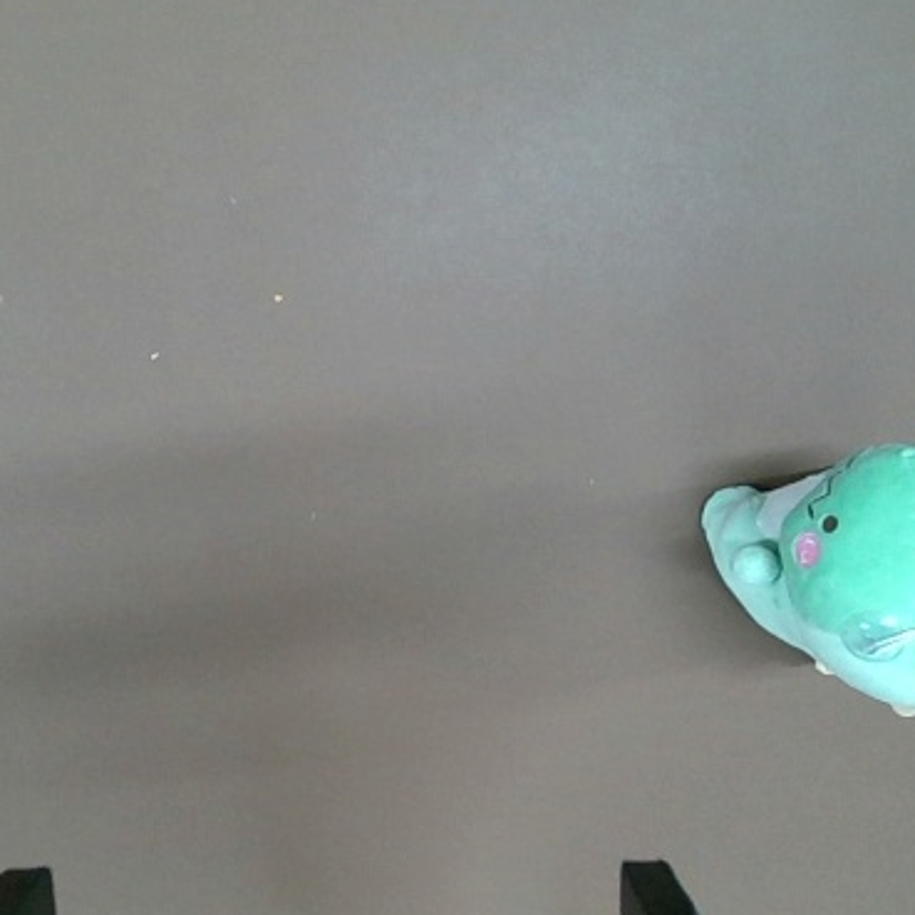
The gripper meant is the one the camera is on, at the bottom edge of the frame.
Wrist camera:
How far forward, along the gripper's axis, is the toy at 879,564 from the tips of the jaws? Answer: That'd be 25.9cm.
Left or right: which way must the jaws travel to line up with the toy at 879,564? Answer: Right, no doubt.
